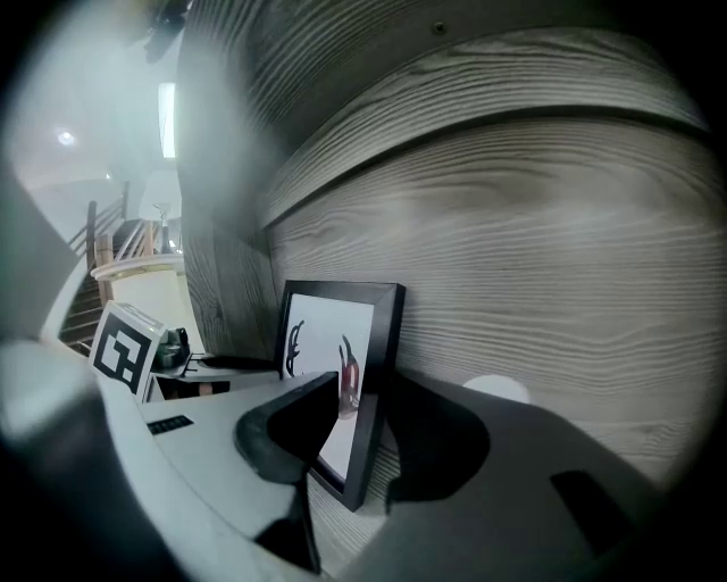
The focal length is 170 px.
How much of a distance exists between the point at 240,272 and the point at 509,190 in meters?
0.318

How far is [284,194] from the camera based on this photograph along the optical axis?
0.179 m

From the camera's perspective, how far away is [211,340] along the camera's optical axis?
0.203m

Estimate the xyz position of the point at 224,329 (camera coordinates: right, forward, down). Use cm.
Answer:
(-21.1, 21.9, 6.5)

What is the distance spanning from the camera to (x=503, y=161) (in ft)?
0.199

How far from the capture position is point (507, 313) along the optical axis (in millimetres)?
76

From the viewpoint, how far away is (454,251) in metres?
0.090

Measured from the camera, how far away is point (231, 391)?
0.133 metres

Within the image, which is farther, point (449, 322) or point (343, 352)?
point (343, 352)

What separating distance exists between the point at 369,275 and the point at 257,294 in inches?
8.66

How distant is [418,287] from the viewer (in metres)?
0.109

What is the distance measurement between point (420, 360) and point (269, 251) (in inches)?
10.72

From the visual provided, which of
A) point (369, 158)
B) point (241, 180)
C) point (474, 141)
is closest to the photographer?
point (474, 141)

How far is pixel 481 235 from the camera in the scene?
0.258 ft

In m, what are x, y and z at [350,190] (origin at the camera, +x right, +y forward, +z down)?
(-0.010, 0.130, -0.079)

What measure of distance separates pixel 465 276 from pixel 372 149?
101 millimetres

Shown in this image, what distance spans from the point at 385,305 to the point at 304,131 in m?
0.165

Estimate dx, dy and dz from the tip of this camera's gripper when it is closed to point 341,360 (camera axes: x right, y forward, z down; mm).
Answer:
(-9, 22, 5)

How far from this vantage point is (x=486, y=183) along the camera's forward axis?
7.0cm

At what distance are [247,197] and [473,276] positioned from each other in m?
0.323

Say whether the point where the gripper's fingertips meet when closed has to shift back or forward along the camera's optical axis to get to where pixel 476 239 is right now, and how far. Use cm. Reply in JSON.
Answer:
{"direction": "back", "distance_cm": 2.6}

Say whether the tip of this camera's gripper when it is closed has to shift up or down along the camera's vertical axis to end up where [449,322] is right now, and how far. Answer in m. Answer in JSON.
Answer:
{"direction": "up", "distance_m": 0.031}

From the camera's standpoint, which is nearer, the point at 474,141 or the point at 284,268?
the point at 474,141

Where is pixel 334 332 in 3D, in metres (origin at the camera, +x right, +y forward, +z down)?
(-0.022, 0.137, 0.037)

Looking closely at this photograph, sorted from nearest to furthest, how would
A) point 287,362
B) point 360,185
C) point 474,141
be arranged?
point 474,141 → point 360,185 → point 287,362

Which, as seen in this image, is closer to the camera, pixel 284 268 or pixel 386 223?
pixel 386 223

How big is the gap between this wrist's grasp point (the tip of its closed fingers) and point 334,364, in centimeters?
3.1
